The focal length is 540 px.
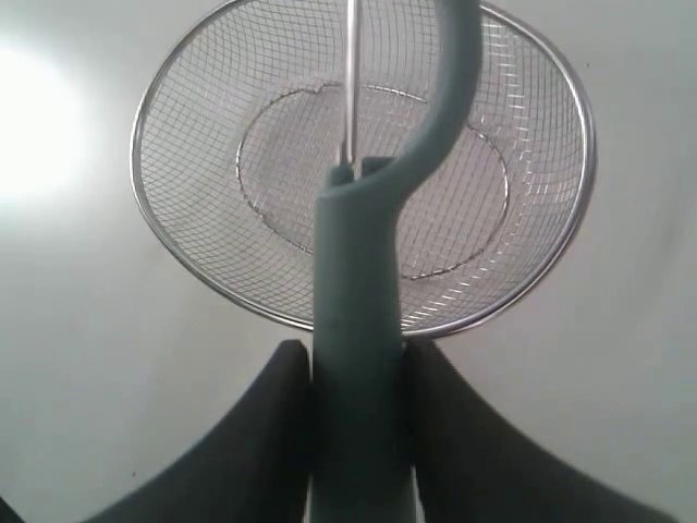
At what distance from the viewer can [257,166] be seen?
0.415 metres

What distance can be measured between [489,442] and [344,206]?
52 millimetres

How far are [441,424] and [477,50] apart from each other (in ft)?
0.258

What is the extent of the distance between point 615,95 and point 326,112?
19.3 cm

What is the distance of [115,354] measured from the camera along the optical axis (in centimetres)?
42.4

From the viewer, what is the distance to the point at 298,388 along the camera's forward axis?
0.100 m

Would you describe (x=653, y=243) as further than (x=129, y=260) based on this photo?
No

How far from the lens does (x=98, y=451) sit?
1.329ft

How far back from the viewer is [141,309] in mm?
427

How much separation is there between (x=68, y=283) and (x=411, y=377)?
0.445 m

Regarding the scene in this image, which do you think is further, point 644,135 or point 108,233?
point 108,233

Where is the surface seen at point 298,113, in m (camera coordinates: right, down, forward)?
(-0.037, -0.095, 0.412)

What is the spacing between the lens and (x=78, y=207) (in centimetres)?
48.9

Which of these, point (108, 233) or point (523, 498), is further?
point (108, 233)

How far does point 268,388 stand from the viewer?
9.5 centimetres

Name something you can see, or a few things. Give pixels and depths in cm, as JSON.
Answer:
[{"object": "peeler", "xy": [359, 316], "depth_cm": 10.5}, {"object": "basket", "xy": [197, 274], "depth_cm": 33.5}]

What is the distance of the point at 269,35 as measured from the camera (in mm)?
416

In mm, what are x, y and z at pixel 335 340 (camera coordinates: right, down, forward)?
(-2, 20, 104)
